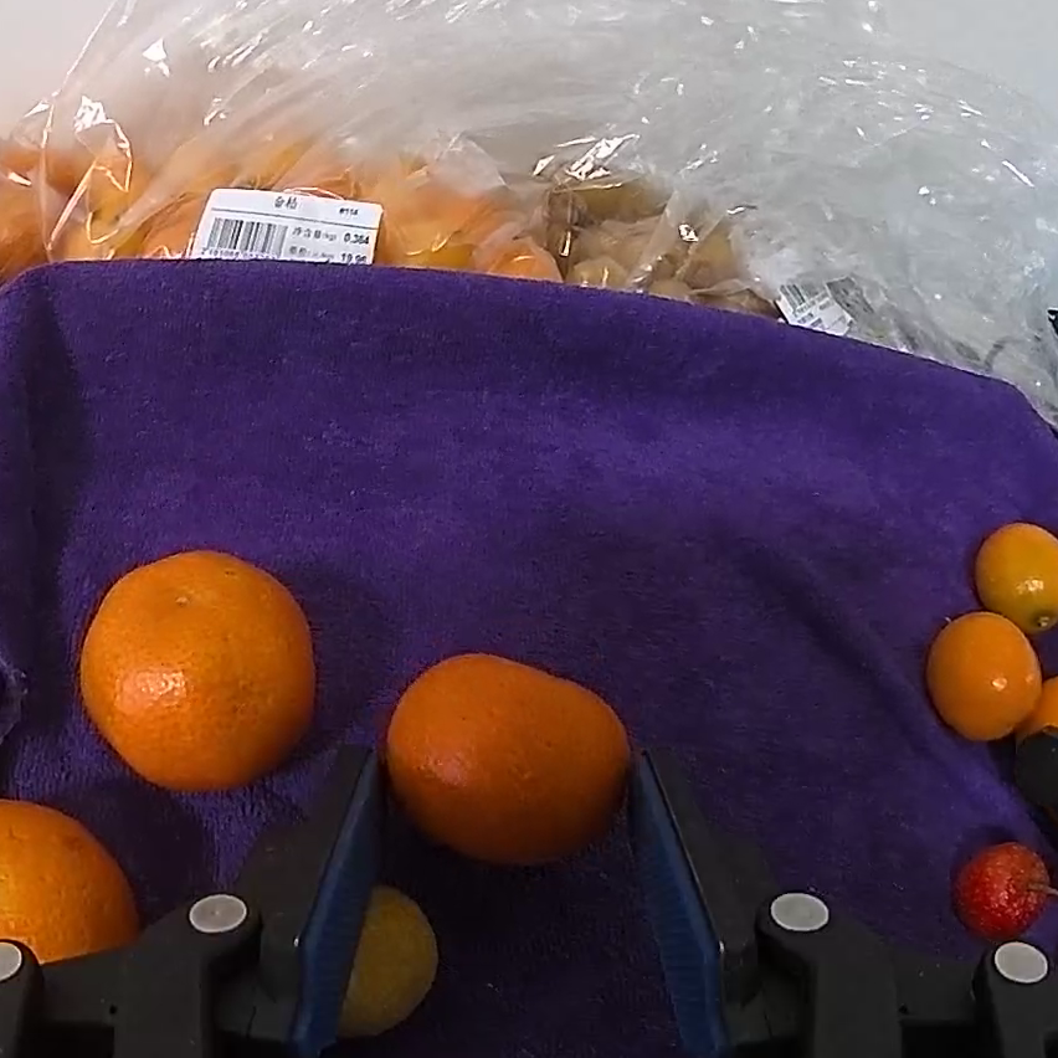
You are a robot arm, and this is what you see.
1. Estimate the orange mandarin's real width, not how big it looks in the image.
about 3.7 cm
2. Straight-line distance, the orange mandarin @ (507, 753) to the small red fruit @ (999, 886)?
about 12.1 cm
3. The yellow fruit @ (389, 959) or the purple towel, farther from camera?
the purple towel
